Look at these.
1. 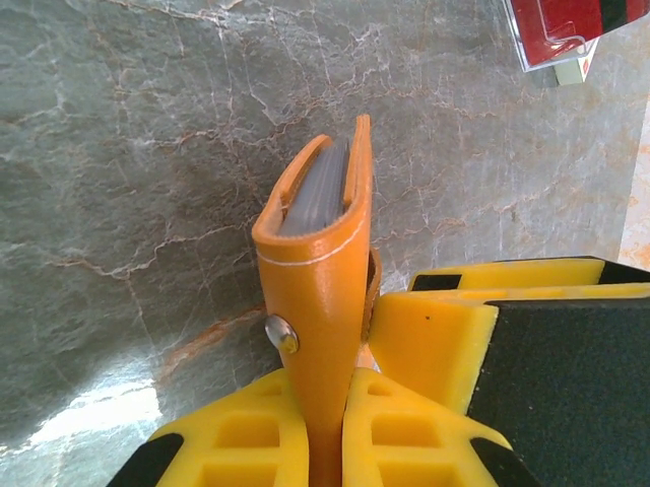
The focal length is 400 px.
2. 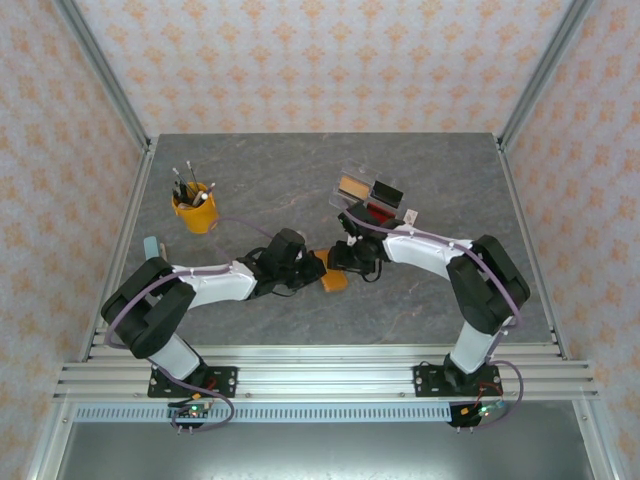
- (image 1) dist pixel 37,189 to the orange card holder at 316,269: 66 mm
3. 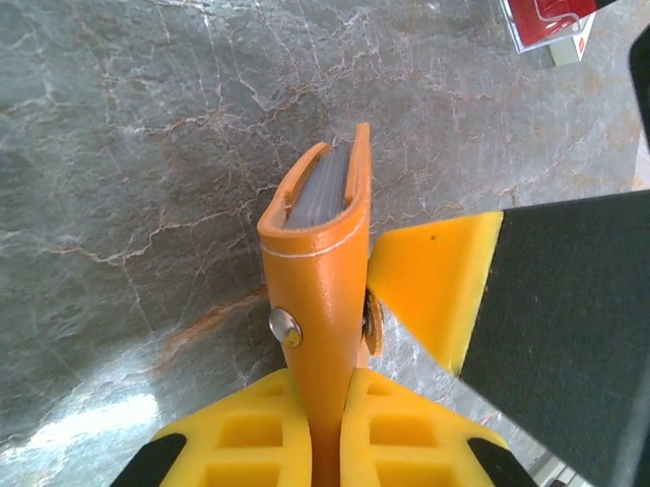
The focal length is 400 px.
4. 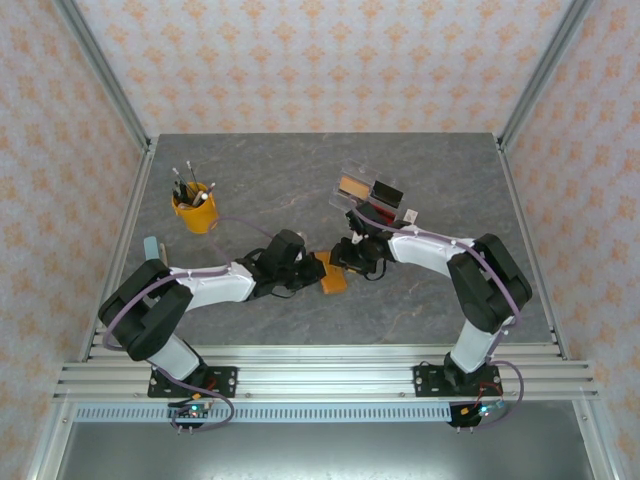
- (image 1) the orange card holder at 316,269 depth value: 59 mm
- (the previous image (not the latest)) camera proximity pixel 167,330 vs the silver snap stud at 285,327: the silver snap stud at 285,327
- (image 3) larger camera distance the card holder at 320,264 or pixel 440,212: pixel 440,212
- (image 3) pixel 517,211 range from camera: 81 mm
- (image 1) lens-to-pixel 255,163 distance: 120 mm
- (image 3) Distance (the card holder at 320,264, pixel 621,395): 60 mm
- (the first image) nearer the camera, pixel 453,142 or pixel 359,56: pixel 359,56
